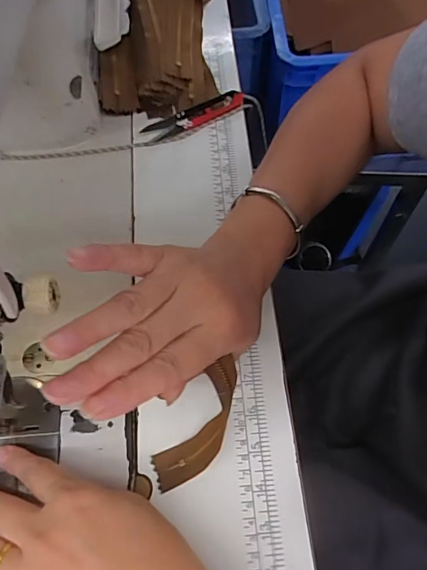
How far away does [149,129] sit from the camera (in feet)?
1.41

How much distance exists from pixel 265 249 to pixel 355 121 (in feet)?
0.44

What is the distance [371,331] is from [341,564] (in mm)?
261

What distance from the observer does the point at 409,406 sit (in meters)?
0.42

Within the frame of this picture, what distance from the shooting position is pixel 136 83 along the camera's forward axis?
1.456ft

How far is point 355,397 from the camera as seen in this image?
0.49 meters

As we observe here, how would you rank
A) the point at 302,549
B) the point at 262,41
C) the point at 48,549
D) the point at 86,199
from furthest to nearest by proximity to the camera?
the point at 262,41
the point at 86,199
the point at 302,549
the point at 48,549

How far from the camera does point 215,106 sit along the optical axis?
440 millimetres

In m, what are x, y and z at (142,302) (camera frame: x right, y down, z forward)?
(-0.037, 0.010, 0.224)

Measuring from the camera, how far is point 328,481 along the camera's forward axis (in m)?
0.35

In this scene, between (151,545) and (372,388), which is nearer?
(151,545)

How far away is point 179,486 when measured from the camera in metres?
0.27

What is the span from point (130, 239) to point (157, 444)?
0.18 m

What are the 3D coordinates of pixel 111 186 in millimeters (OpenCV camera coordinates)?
(-95, -89, 411)

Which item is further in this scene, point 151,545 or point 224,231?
point 224,231

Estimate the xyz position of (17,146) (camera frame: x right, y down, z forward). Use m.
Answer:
(-0.185, -0.128, 0.420)

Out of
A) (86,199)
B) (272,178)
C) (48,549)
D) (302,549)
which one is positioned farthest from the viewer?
(86,199)

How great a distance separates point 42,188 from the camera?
407 millimetres

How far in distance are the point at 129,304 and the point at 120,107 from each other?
0.29 meters

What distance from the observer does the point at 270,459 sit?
0.29 meters

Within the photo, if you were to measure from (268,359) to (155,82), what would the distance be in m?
0.30

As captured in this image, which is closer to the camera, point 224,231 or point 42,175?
point 224,231

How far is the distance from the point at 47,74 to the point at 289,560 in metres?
0.41
